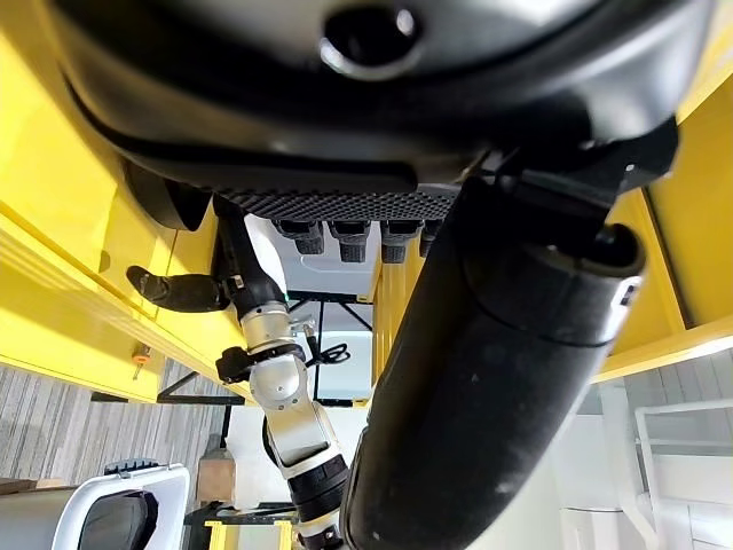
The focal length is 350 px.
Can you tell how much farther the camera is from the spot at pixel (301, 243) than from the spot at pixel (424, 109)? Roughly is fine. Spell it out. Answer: Nine centimetres
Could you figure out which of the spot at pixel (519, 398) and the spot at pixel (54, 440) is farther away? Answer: The spot at pixel (54, 440)
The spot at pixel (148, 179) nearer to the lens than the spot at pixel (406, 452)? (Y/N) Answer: N
